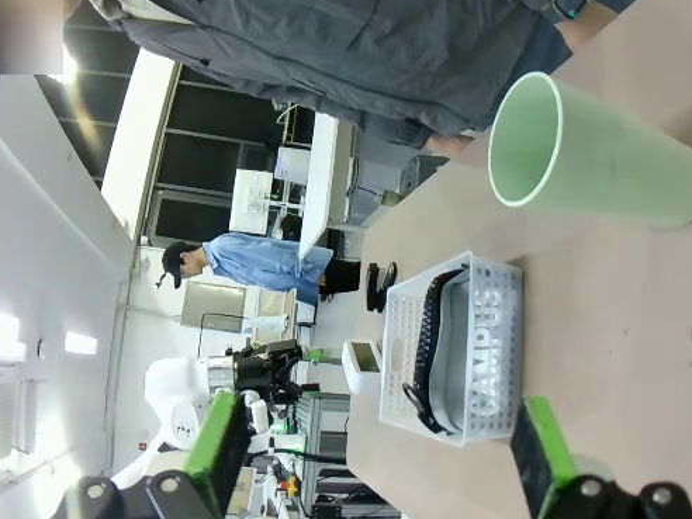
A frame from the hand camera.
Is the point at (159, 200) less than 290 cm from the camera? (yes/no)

No

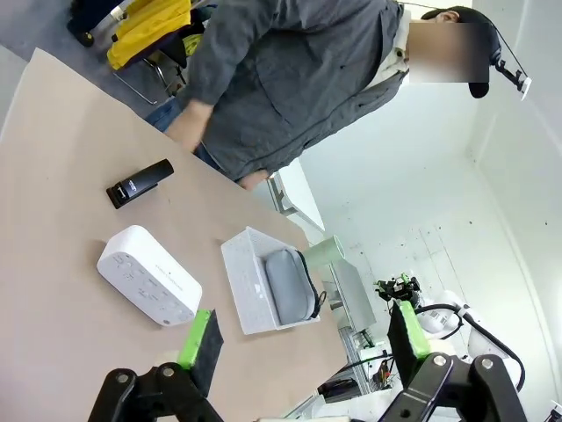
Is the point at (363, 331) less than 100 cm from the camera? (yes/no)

No

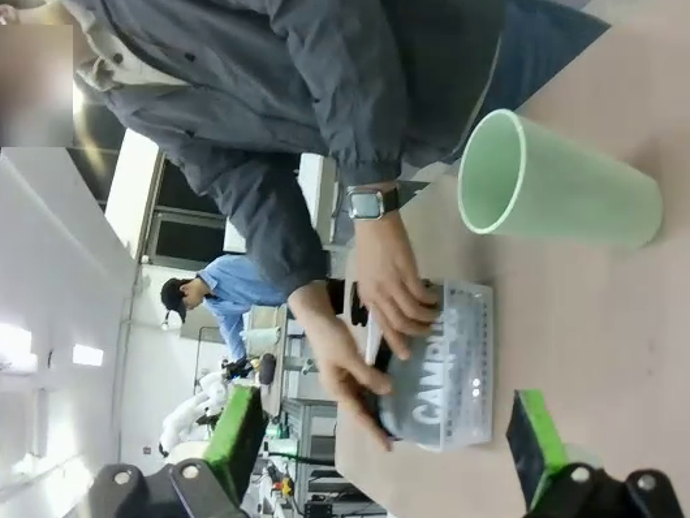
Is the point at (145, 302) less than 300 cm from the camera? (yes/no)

No

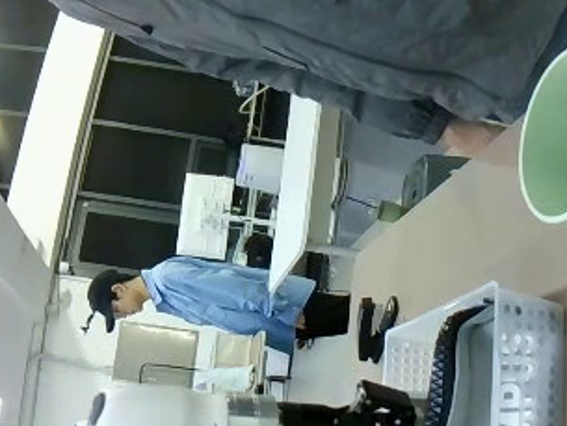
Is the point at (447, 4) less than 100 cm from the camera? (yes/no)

Yes

